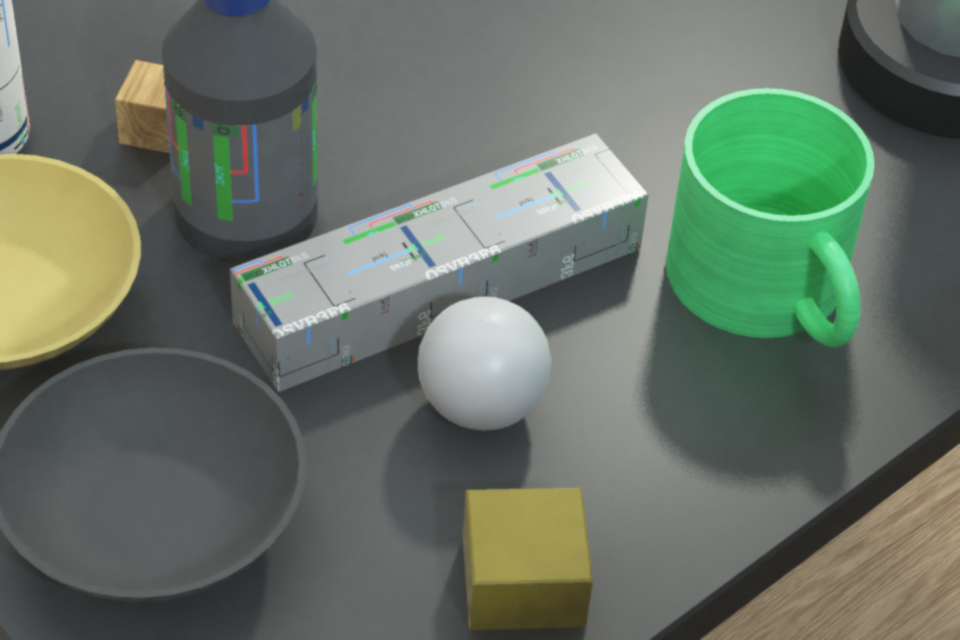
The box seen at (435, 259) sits 97 centimetres from the camera.
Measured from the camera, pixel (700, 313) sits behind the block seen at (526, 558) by 13 centimetres.
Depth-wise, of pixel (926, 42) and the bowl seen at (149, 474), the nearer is the bowl seen at (149, 474).
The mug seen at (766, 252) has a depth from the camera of 95 centimetres.
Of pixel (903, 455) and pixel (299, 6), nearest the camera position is pixel (903, 455).
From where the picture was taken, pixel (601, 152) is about 102 centimetres away.
